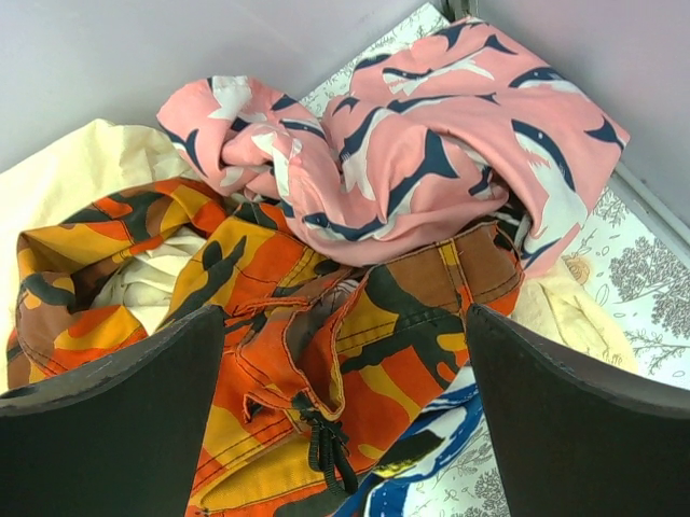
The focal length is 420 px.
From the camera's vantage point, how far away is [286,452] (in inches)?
9.22

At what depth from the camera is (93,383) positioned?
0.081m

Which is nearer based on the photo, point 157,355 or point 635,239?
point 157,355

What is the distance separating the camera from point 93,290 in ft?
1.123

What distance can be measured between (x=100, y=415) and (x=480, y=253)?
0.224 metres

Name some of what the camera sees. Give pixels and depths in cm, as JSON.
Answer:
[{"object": "orange-red patterned fabric", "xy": [356, 355], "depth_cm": 27.0}, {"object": "pink printed fabric", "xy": [422, 161], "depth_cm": 28.4}]

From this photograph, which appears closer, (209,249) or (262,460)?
(262,460)

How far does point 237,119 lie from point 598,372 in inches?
13.51

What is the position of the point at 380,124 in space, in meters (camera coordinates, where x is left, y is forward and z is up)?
(-0.023, 0.316, 0.104)

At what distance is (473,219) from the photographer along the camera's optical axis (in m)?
0.306

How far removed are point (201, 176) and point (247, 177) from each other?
0.039 metres

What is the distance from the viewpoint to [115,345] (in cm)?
32.7

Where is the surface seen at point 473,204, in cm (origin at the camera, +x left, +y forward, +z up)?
(-8.9, 30.2, 4.2)

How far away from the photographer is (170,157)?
15.53 inches

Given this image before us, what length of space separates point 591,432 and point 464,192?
25.1 centimetres

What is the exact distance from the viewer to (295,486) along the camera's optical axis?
0.758 ft

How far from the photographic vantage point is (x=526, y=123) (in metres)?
0.318
